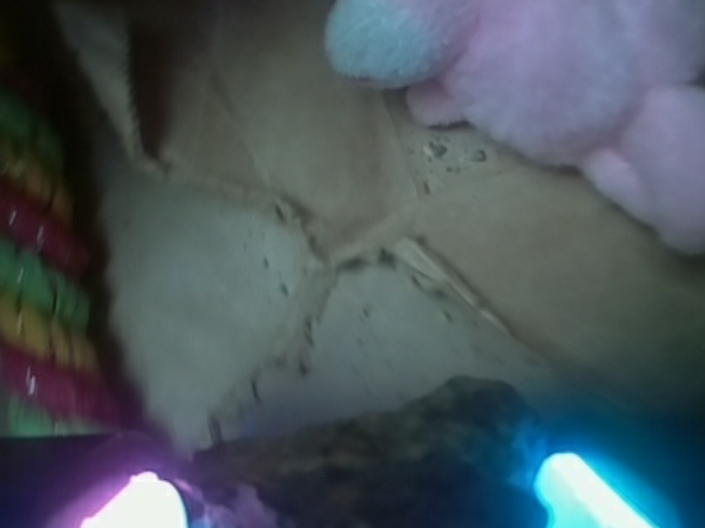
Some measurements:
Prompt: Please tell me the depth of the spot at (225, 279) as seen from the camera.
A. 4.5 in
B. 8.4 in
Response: A. 4.5 in

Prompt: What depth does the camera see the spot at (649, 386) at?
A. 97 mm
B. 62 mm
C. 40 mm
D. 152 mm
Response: A. 97 mm

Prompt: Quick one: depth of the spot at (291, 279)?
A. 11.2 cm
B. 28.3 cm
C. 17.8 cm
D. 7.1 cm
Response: A. 11.2 cm

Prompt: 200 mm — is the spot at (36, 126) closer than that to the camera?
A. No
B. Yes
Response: B. Yes

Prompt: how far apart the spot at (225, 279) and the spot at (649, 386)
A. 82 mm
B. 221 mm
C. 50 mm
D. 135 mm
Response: A. 82 mm

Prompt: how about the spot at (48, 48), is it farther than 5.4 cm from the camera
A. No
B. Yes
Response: B. Yes

